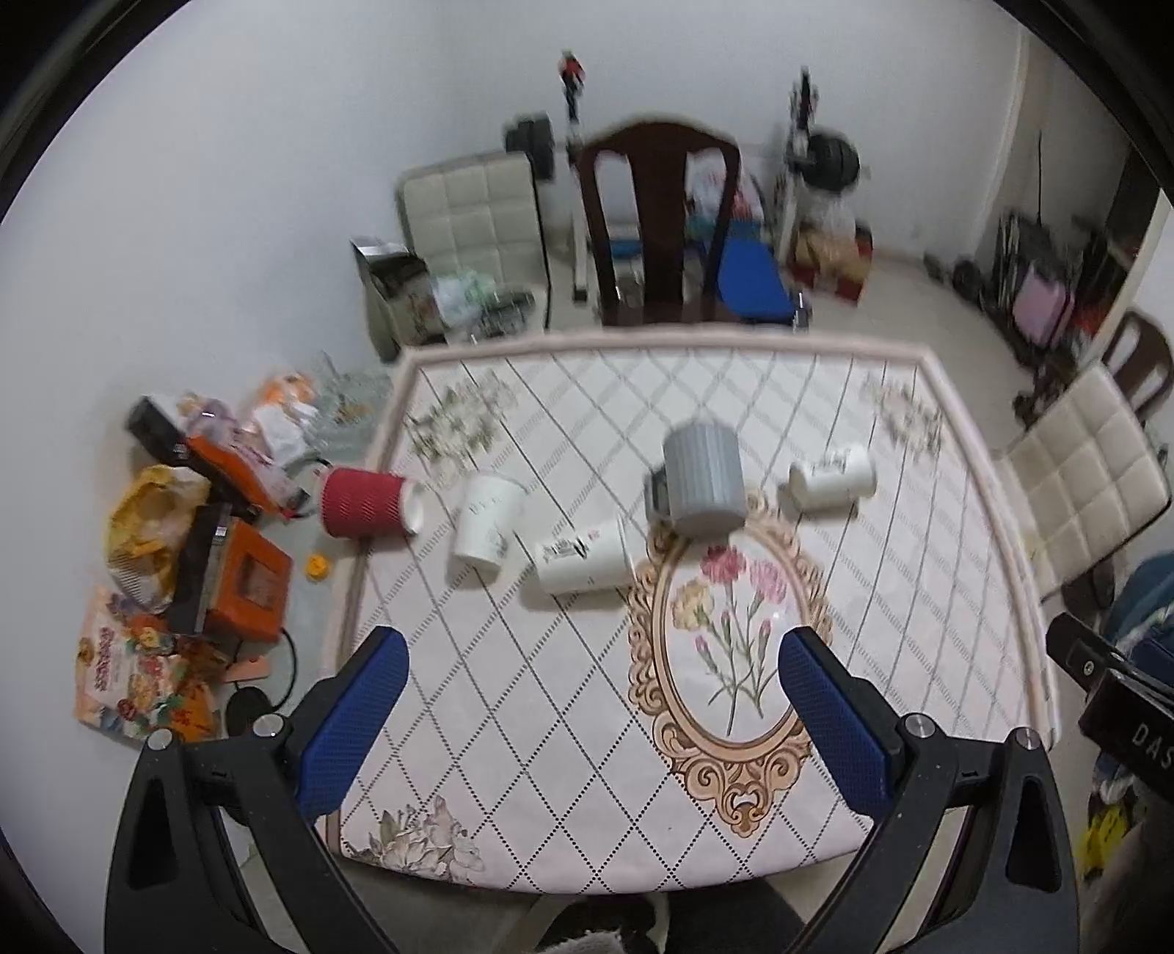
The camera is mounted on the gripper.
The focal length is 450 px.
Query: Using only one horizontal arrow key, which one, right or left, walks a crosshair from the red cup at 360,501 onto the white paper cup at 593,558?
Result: right
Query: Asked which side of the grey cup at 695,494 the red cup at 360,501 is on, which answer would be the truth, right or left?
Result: left
